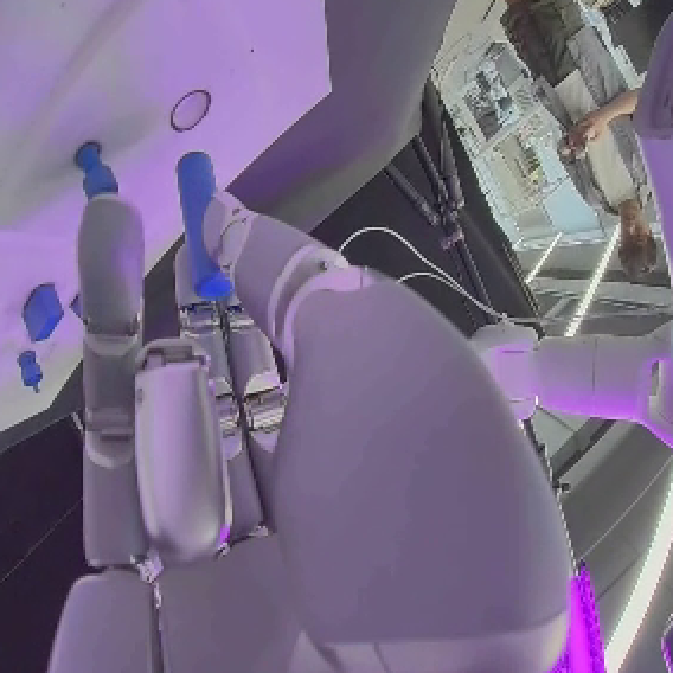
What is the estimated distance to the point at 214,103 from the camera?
137mm

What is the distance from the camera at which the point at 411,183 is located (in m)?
0.652

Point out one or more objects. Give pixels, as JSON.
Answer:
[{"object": "blue peg", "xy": [200, 223]}]

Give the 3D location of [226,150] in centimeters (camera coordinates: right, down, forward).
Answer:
(-6.9, -9.4, 18.1)

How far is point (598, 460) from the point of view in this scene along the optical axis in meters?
2.605

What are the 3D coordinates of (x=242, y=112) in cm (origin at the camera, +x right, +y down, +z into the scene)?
(-5.3, -10.3, 16.1)

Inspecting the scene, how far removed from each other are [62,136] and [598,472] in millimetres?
3863

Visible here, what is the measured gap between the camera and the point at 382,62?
23.2 centimetres

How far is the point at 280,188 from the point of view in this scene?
31.7cm

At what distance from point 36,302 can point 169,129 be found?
0.336ft

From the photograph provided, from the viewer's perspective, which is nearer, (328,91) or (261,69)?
(261,69)

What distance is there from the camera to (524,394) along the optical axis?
0.414 metres

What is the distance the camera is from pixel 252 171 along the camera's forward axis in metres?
0.238

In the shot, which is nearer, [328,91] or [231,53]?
[231,53]

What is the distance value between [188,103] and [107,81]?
0.045m

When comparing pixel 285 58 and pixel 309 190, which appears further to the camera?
pixel 309 190

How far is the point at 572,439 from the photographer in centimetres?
329.6

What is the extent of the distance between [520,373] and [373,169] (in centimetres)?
36.9
